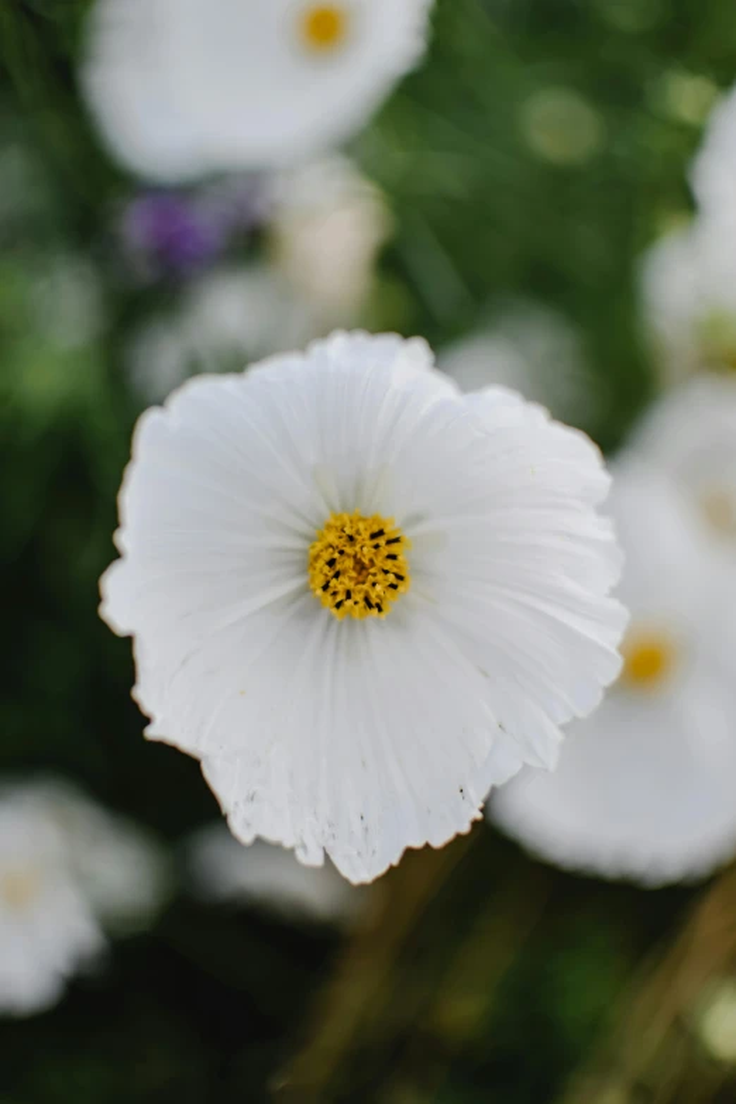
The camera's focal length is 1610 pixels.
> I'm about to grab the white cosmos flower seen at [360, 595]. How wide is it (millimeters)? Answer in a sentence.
For the white cosmos flower seen at [360, 595], the width is 65 millimeters.
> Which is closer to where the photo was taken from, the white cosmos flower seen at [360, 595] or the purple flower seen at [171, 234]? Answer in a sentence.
Comparing how far the white cosmos flower seen at [360, 595] and the purple flower seen at [171, 234] are from the camera, the nearer is the white cosmos flower.
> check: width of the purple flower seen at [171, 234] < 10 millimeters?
no
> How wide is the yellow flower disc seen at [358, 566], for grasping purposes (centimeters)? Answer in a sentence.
The yellow flower disc seen at [358, 566] has a width of 1.3 centimeters.
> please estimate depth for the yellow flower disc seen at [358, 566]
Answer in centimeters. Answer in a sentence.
From the viewpoint of this photo, the yellow flower disc seen at [358, 566] is 20.2 centimeters away.
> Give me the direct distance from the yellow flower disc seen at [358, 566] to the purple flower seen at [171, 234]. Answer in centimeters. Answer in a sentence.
A straight line from the yellow flower disc seen at [358, 566] to the purple flower seen at [171, 234] would be 16.8 centimeters long.
